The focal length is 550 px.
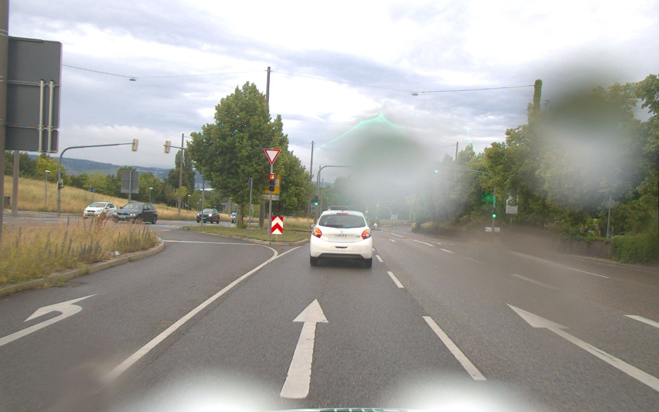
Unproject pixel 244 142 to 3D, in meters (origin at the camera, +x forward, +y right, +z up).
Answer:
(36.74, -5.96, 3.81)

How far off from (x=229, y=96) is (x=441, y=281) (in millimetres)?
30324

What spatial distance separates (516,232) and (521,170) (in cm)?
613

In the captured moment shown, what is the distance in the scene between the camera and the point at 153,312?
7.85 m

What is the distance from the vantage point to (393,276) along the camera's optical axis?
13004 mm

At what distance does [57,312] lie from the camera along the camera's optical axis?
7802 millimetres

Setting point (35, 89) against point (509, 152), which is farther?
point (509, 152)

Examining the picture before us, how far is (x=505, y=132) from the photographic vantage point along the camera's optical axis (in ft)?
128

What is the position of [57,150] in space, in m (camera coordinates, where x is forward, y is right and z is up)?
(12.06, -6.04, 1.07)

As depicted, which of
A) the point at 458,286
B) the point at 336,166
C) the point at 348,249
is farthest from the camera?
the point at 336,166

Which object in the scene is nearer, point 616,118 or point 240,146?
point 616,118

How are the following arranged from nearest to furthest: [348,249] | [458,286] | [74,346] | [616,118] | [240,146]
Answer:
[74,346]
[458,286]
[348,249]
[616,118]
[240,146]

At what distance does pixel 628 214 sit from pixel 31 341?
25331 mm

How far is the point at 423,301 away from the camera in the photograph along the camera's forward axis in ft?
30.8

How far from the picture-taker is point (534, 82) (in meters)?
41.3

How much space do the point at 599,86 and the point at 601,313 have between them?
23252 millimetres

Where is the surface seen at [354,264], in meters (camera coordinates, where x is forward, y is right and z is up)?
(15.75, 0.56, -1.67)

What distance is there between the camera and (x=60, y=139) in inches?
481

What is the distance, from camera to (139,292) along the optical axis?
9.79 metres

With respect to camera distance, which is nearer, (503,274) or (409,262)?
(503,274)

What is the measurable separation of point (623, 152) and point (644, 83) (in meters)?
2.66

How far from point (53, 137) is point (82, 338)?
7.21 m

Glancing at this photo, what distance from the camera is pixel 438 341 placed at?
257 inches
